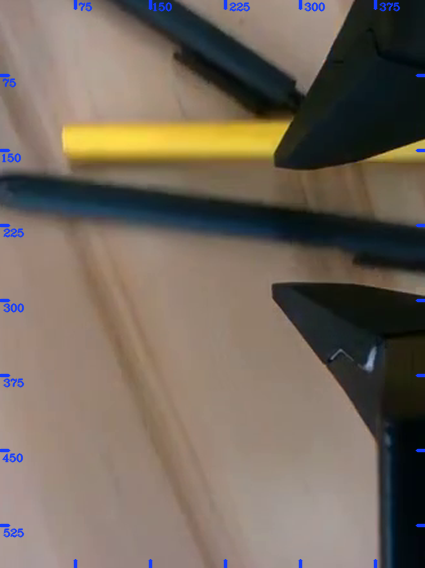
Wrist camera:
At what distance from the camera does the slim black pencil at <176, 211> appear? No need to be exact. 12 centimeters
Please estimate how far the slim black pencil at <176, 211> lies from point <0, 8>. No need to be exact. 9 centimeters
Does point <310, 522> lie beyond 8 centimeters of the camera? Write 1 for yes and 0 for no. 1
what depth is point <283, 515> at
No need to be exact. 13 centimeters
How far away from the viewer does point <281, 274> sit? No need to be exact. 13 centimeters
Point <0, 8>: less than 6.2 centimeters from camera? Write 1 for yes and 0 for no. 0
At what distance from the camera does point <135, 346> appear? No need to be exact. 13 centimeters
